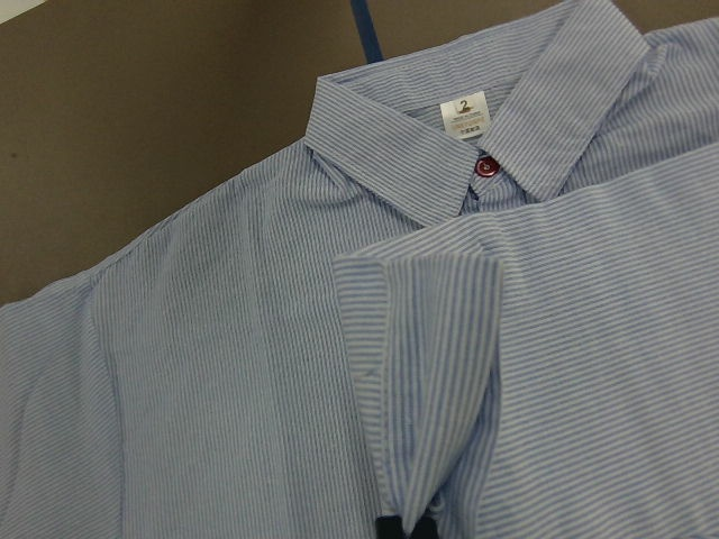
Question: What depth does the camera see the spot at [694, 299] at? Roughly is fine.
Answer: It's about 25 cm away.

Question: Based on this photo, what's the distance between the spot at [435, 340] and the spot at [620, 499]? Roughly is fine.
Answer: Looks like 16 cm.

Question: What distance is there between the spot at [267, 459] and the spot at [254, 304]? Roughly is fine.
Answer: I'd say 9 cm.

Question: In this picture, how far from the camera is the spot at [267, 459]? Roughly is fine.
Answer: Its depth is about 29 cm.

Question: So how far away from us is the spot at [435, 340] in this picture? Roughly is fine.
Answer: About 16 cm from the camera.

